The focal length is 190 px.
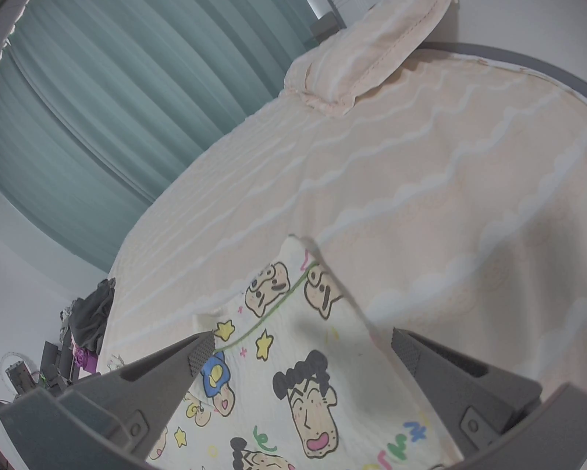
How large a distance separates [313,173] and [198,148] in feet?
4.233

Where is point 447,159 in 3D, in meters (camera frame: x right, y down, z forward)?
(0.141, -0.071, 0.138)

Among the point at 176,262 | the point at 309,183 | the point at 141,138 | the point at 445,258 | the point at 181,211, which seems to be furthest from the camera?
the point at 141,138

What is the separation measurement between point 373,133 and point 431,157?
0.297 feet

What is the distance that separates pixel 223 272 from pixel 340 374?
0.178 metres

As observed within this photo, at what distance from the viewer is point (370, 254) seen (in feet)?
0.436

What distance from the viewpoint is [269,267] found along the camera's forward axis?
17.2 cm

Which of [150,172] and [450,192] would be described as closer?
[450,192]

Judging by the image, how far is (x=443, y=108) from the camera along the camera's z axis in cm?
17.2

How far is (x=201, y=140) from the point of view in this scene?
1.156 metres

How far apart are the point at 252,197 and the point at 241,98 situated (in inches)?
44.42

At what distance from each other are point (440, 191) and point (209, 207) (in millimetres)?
393

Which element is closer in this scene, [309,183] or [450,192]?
[450,192]

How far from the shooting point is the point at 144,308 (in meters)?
0.313

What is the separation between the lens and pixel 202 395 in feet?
0.398

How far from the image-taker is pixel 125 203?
1285 millimetres

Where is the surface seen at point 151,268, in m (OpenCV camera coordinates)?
(-0.359, 0.081, 0.409)

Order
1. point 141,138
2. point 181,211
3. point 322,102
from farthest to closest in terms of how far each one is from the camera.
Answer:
point 141,138
point 181,211
point 322,102

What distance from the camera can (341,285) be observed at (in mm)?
132

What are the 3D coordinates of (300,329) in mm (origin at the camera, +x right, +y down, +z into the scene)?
(5, 65, 122)

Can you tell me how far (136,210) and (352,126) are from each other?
1808 mm

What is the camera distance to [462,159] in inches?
4.99
